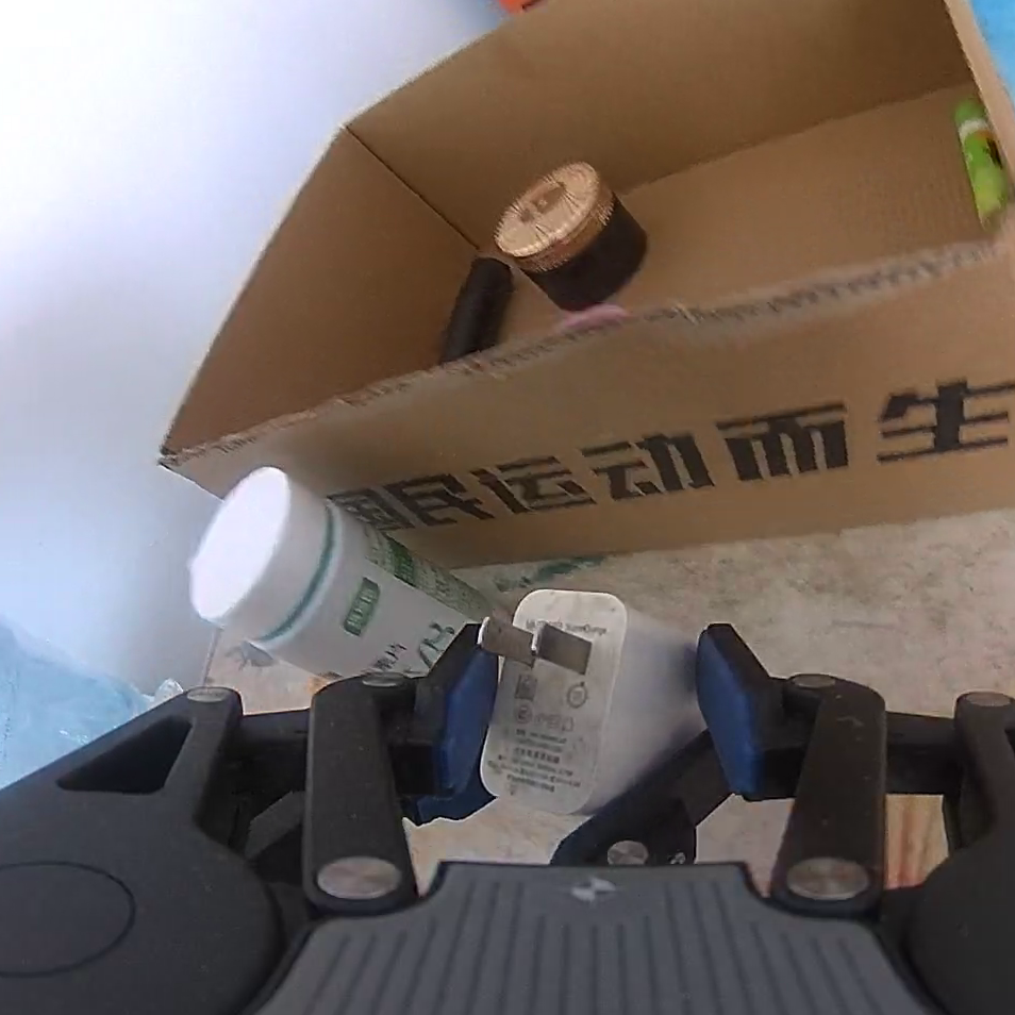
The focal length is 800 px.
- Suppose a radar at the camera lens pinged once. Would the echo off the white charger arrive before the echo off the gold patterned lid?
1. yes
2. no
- 1. yes
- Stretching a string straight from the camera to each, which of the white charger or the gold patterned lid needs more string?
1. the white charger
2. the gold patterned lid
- 2. the gold patterned lid
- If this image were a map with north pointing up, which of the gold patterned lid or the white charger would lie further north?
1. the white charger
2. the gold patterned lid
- 2. the gold patterned lid
